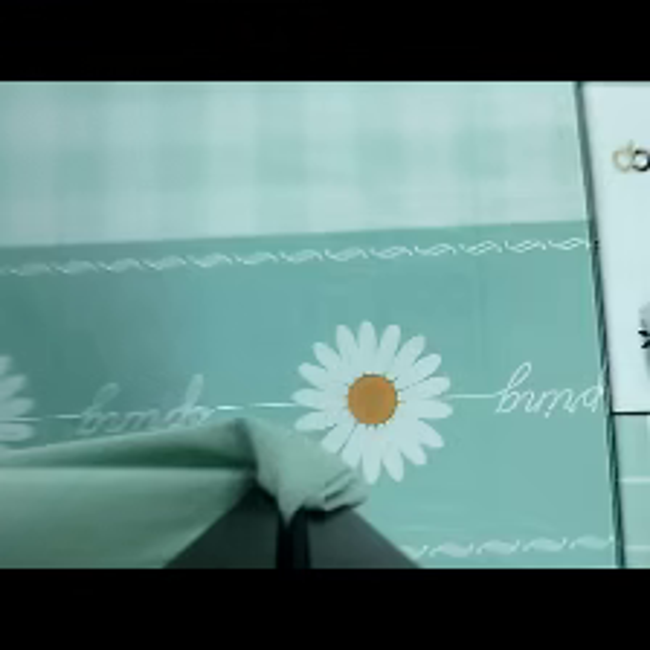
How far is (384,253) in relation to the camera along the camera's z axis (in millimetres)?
533

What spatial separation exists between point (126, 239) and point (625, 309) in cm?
40.2

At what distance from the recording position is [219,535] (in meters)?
0.147

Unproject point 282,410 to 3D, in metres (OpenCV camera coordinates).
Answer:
(0.001, 0.037, 0.511)

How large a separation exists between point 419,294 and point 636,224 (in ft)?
0.619

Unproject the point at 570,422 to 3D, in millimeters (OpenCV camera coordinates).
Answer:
(225, 47, 520)

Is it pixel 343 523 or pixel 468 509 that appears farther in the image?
pixel 468 509

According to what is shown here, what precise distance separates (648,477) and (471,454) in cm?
13.8

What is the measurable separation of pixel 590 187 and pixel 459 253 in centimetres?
12.3

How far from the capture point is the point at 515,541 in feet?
1.668

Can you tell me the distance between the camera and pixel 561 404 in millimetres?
522

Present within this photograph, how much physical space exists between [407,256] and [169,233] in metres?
0.191

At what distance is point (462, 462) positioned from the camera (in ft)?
1.685

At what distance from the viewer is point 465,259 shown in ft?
1.752

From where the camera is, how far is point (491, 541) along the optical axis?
0.508 metres

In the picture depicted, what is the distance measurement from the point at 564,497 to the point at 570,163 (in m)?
0.270

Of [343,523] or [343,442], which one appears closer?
[343,523]

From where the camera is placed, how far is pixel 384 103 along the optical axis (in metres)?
0.554

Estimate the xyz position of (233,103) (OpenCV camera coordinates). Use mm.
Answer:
(-40, -216, 553)

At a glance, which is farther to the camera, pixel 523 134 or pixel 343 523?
pixel 523 134

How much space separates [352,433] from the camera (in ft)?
1.675
